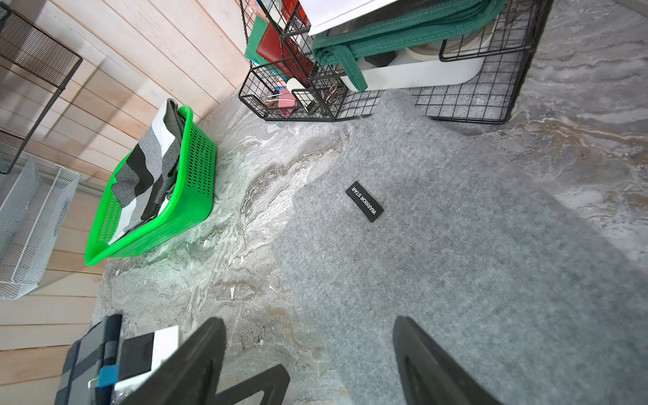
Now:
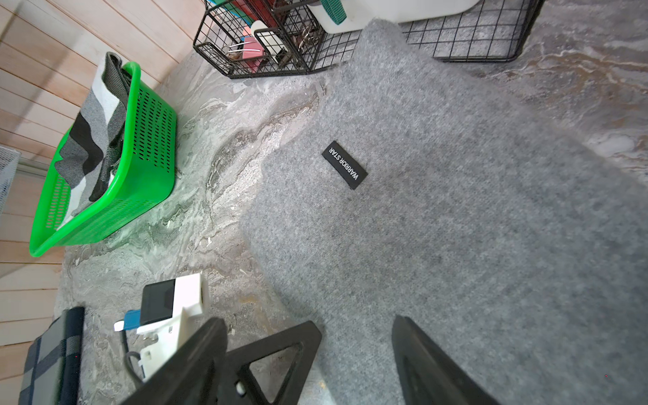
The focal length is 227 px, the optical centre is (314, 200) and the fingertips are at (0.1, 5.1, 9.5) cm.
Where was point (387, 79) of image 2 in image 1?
[400, 137]
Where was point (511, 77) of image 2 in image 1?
[503, 136]
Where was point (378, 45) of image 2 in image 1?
[393, 111]
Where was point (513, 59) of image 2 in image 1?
[504, 122]
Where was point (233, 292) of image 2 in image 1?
[262, 306]
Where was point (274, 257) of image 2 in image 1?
[302, 276]
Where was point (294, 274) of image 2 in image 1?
[320, 291]
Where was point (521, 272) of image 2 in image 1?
[507, 296]
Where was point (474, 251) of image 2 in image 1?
[470, 278]
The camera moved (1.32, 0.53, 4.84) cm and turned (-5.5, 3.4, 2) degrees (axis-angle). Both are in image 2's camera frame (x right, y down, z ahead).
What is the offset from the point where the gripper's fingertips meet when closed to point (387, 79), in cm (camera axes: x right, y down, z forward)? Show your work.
Same point in image 1: (400, 137)
Lens distortion: small, but non-square pixels can throw off triangulation
Depth ≈ 18.8 cm
Right of the camera ≈ 6.1 cm
Down from the camera ≈ -9.4 cm
Offset = (right, down, depth) - fingertips = (6.1, -9.4, 18.8) - (0.1, 5.1, 9.5) = (6.0, -14.5, 9.3) cm
Between the fingers? no
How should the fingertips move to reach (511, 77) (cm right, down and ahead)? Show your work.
Same point in image 1: (503, 136)
Lens distortion: small, but non-square pixels can throw off triangulation
Depth ≈ 19.3 cm
Right of the camera ≈ 16.8 cm
Down from the camera ≈ -9.8 cm
Offset = (right, down, depth) - fingertips = (16.8, -9.8, 19.3) - (0.1, 5.1, 9.5) = (16.7, -14.9, 9.8) cm
Between the fingers? no
